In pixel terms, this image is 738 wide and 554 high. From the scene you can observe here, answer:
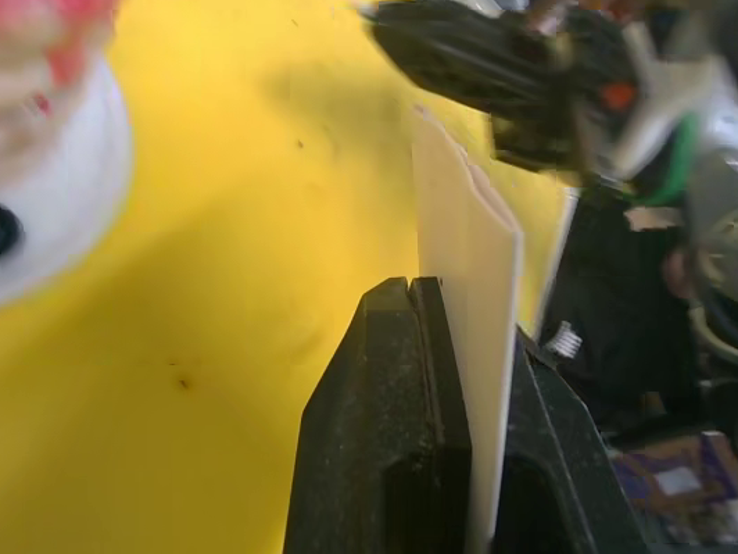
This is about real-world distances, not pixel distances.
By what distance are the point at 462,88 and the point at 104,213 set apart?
0.430 feet

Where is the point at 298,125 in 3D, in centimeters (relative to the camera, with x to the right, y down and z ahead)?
(-3.0, -6.3, 22.7)

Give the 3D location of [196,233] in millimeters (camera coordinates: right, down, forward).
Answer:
(-52, -13, 166)

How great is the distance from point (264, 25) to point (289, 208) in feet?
0.329

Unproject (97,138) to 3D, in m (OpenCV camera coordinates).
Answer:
(-0.072, -0.037, 0.144)

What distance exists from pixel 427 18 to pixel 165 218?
0.111 metres

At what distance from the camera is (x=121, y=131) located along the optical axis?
151mm

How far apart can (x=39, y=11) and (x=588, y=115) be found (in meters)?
0.176

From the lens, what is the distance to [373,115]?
0.898 ft

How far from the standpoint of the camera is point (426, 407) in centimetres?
6.4

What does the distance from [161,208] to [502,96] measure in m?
0.128

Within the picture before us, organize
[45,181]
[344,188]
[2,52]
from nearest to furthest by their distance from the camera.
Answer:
[2,52], [45,181], [344,188]

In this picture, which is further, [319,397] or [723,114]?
[723,114]

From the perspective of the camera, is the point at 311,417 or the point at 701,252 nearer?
the point at 311,417

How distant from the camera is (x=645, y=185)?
0.740 feet

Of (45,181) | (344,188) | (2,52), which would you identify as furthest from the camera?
(344,188)

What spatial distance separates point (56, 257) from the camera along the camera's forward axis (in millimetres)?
125

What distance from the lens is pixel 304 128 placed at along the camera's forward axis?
0.752 feet

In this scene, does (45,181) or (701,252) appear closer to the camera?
(45,181)

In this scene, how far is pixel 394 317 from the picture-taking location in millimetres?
76

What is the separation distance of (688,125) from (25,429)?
0.785ft

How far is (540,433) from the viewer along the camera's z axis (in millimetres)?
62

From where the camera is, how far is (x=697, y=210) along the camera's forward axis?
0.816 feet
